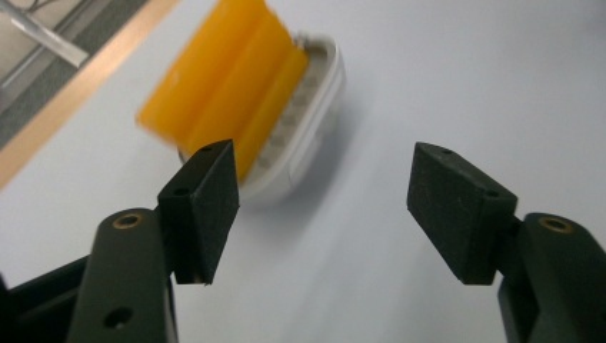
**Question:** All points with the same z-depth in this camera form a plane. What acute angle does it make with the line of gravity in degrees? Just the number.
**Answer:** 68

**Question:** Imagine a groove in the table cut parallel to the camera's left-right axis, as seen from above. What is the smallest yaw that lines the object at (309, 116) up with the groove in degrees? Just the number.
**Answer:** 72

